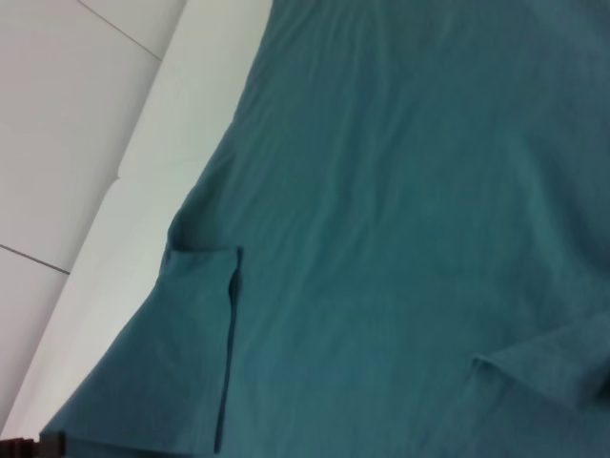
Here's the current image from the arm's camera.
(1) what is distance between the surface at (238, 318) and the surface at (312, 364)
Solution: 0.110 m
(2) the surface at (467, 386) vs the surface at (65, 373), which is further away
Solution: The surface at (65, 373)
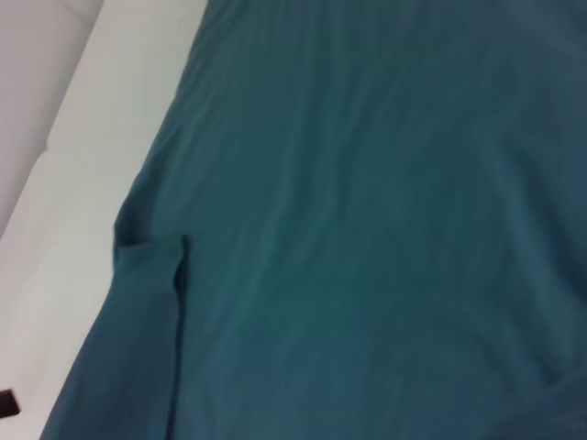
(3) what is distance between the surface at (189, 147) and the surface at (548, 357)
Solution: 0.392 m
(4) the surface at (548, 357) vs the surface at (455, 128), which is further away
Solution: The surface at (455, 128)
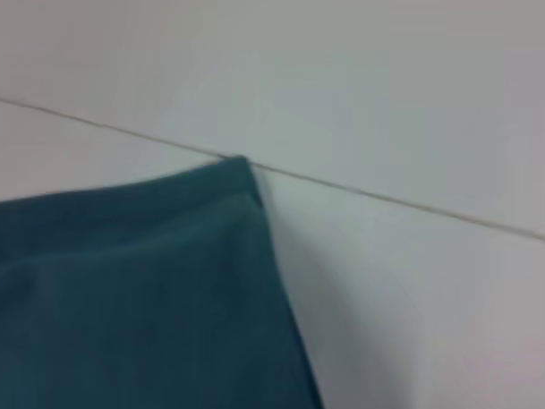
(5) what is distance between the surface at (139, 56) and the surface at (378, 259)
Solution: 0.205 m
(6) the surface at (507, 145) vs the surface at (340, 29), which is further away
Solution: The surface at (340, 29)
